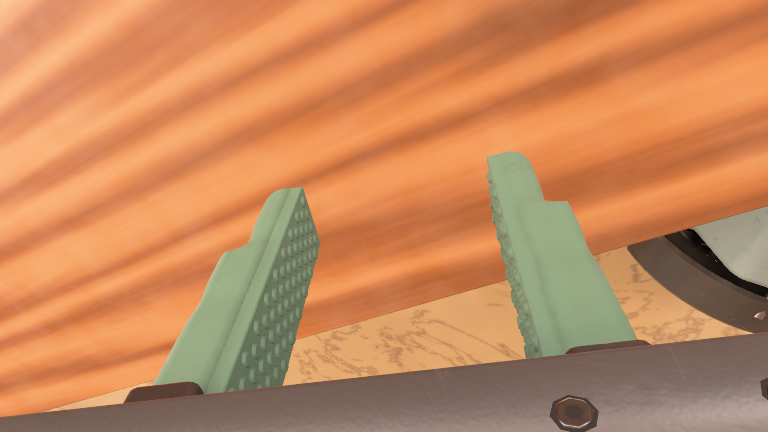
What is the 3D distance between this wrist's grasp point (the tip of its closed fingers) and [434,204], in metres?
0.234

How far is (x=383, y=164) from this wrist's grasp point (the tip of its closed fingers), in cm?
22.4

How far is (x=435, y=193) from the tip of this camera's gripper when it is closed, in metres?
0.229

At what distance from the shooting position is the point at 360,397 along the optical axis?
64mm

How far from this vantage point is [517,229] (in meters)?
0.111

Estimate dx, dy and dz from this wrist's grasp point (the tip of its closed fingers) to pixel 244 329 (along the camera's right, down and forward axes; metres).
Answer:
(-0.030, 0.025, -0.051)

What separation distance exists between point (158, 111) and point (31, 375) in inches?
17.50

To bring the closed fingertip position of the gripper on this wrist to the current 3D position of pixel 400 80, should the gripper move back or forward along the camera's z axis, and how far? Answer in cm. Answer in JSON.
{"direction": "forward", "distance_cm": 18.4}

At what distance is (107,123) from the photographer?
1.323 ft

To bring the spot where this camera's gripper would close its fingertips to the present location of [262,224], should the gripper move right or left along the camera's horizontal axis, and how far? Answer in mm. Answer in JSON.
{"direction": "left", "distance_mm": 35}

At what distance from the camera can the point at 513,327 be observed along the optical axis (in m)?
1.445

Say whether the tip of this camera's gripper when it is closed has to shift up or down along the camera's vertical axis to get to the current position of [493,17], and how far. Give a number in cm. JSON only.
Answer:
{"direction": "up", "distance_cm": 10.8}

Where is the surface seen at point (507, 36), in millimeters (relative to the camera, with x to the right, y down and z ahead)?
(71, -103, 309)

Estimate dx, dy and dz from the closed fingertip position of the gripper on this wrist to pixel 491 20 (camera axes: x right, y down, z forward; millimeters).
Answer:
(57, -106, 153)

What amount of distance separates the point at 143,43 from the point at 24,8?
85 millimetres

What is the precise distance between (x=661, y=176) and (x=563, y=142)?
65mm

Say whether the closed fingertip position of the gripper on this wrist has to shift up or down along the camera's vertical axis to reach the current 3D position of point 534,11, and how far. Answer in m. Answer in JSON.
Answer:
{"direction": "up", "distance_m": 0.109}

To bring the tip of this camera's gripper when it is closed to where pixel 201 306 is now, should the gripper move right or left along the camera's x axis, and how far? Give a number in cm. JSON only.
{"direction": "left", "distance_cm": 4.1}

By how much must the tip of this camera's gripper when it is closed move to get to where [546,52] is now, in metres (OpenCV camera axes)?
(0.089, -0.090, 0.157)

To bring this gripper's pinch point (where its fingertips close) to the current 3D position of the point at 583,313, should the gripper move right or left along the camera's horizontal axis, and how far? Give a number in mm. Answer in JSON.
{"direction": "right", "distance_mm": 27}
